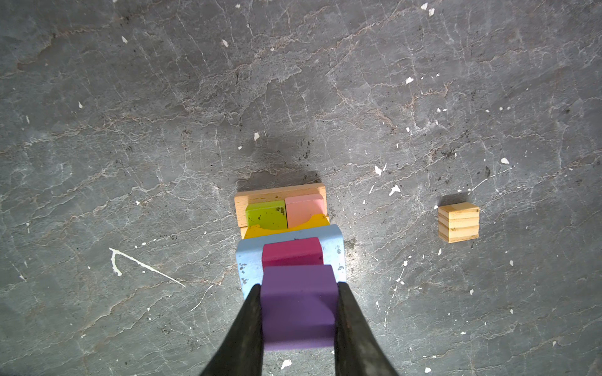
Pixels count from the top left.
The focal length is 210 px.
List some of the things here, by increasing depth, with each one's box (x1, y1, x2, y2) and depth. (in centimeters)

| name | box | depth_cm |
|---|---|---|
| pink block | [262, 237, 324, 269] | 10.3 |
| light blue block | [236, 224, 346, 299] | 11.5 |
| yellow block | [244, 214, 330, 239] | 14.3 |
| green block | [246, 200, 288, 230] | 15.8 |
| pink block | [285, 194, 327, 228] | 15.9 |
| wooden plank | [234, 183, 326, 234] | 17.0 |
| small wooden block | [438, 202, 480, 243] | 19.2 |
| wooden plank | [439, 216, 479, 229] | 19.3 |

